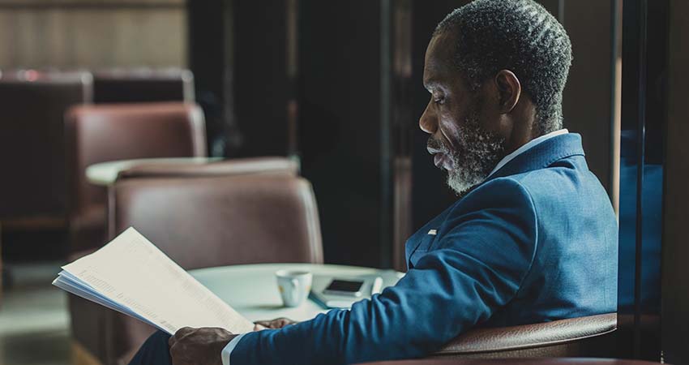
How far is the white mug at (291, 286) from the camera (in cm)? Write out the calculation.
Edge pixels: (275, 276), (313, 276)
Real size parallel to the image plane ~ 7.6 cm
Size in pixels = 313 - 275 = 38 px
Focal length ~ 950 px
Distance from the camera = focal length * real size / size in pixels = 950 * 7.6 / 38 = 190.0 cm
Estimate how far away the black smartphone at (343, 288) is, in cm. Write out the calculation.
Edge pixels: (325, 286), (362, 288)
Real size parallel to the image plane ~ 7.5 cm
Size in pixels = sqrt((362 - 325)**2 + (288 - 286)**2) = 37 px
Distance from the camera = focal length * real size / size in pixels = 950 * 7.5 / 37 = 192.6 cm
